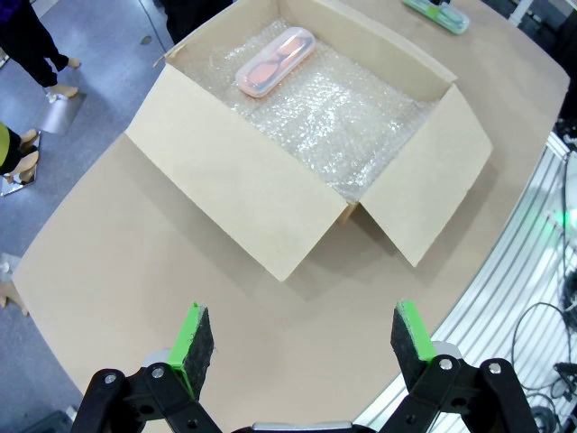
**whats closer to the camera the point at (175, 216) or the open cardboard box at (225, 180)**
That would be the open cardboard box at (225, 180).

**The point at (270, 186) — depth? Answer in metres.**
Estimated at 0.393 metres.

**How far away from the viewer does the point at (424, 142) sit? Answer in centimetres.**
It's 38.7 centimetres away.

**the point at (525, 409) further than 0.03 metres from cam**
yes

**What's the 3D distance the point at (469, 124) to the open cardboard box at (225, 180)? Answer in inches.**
My estimate is 14.0 inches.

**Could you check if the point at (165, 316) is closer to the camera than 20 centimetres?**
no

